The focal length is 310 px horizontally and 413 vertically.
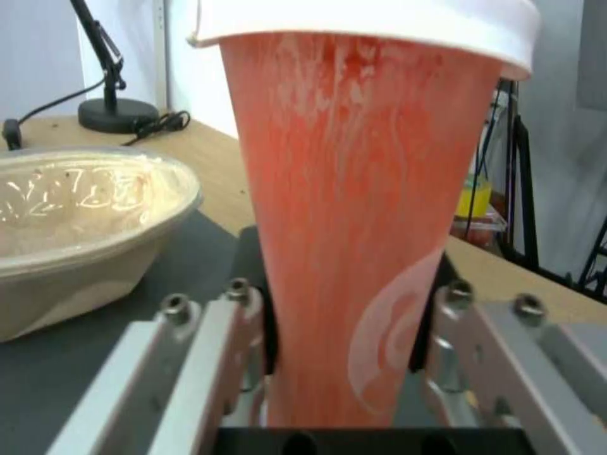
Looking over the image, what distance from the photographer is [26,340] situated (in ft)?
0.74

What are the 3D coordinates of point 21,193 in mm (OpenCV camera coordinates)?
(-239, -21, 258)

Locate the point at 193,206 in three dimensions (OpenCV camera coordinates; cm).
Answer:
(-9.5, -1.3, 26.5)

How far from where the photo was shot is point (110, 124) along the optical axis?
1.918 feet

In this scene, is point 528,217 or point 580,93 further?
point 528,217

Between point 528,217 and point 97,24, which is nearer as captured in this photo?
point 97,24

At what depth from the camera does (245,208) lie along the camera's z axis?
0.44 metres

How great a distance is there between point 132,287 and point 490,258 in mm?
443

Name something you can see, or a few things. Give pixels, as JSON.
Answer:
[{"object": "cup", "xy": [354, 190]}]

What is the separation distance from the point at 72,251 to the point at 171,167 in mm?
128

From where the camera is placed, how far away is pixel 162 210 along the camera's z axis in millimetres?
276

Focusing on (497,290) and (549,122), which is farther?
(549,122)

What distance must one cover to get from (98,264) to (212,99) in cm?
57.7

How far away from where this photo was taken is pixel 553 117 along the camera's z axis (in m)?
1.95

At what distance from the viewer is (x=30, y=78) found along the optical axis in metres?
0.87

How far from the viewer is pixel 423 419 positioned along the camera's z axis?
218 mm

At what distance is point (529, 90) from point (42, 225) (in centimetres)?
253.6

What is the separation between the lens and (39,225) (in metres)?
0.26
